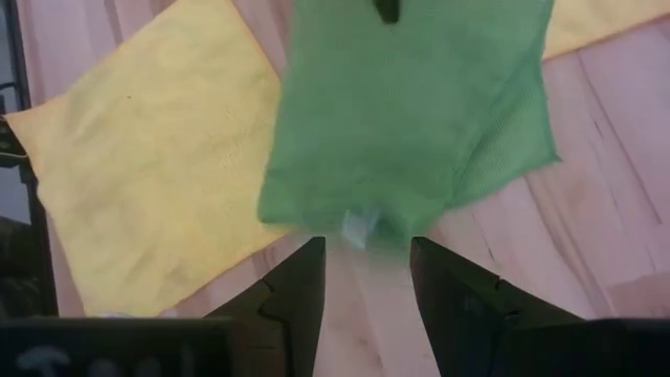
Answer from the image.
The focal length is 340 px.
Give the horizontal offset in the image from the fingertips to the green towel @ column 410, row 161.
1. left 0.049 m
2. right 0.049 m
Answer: 2. right 0.049 m
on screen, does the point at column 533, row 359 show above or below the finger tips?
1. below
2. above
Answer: 1. below
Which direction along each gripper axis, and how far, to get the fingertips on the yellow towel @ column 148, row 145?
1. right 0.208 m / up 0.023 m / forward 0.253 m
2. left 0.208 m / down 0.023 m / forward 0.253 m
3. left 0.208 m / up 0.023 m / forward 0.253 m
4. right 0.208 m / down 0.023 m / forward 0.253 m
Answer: 2. left 0.208 m / down 0.023 m / forward 0.253 m
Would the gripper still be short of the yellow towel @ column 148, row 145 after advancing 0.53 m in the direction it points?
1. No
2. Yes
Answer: 1. No
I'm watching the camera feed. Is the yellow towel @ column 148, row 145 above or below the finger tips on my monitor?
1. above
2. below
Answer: 1. above
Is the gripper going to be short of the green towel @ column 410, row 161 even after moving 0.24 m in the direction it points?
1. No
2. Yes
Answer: 1. No
